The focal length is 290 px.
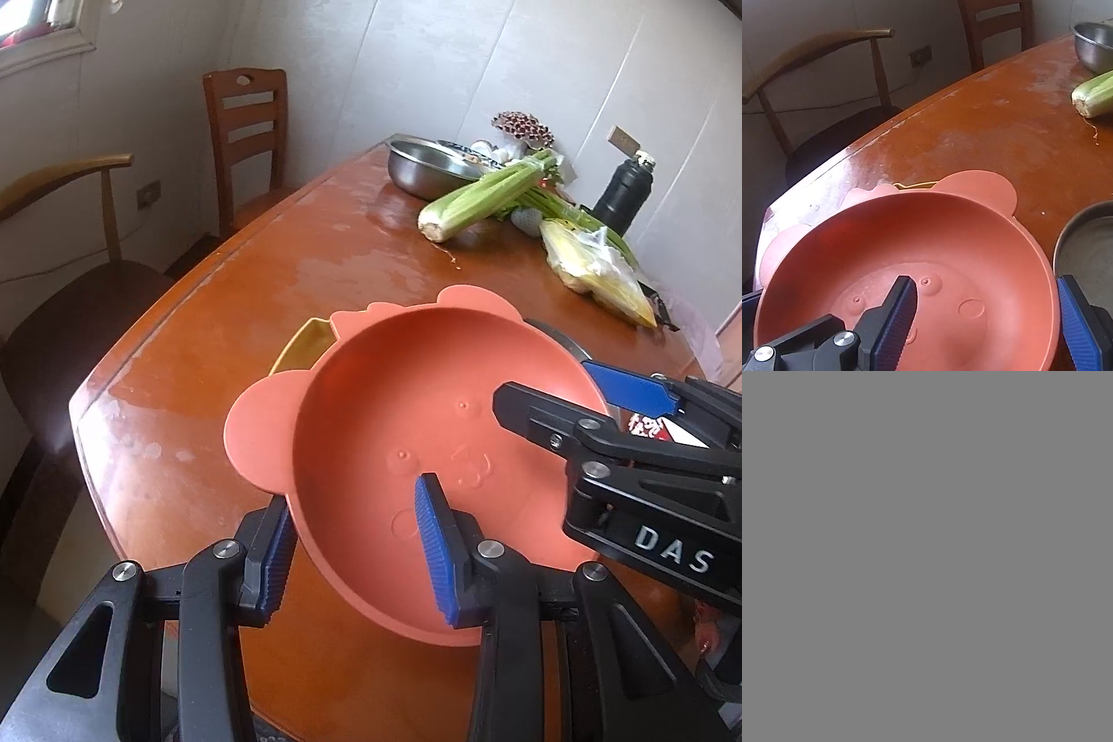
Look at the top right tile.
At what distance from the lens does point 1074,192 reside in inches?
9.44

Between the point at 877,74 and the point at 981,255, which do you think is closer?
the point at 981,255

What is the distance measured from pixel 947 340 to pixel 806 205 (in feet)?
0.684

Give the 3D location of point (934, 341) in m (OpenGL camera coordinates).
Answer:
(0.001, -0.075, -0.126)

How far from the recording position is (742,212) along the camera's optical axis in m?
0.850

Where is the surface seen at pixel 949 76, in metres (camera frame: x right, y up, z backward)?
(0.090, 0.529, -1.330)

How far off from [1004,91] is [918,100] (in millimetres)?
962

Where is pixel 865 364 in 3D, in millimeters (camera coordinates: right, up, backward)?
(-20, -48, -68)

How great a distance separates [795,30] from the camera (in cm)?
73.6

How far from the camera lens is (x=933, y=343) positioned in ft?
0.411

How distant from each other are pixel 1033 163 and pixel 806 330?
24.3 centimetres

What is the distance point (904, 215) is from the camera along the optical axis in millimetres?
161

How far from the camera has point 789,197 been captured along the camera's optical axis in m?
0.291

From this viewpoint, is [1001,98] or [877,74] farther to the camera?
[877,74]

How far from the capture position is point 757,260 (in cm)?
24.0

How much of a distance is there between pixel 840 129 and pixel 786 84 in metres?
0.240

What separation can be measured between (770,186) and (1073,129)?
0.933 m

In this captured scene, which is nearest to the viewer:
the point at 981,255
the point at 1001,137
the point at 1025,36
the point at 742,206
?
the point at 981,255

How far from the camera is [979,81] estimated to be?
0.399m

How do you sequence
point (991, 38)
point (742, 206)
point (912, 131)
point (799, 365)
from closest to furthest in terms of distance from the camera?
point (799, 365) < point (912, 131) < point (742, 206) < point (991, 38)

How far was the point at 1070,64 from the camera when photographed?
422 millimetres

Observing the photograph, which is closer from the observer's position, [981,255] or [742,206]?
[981,255]
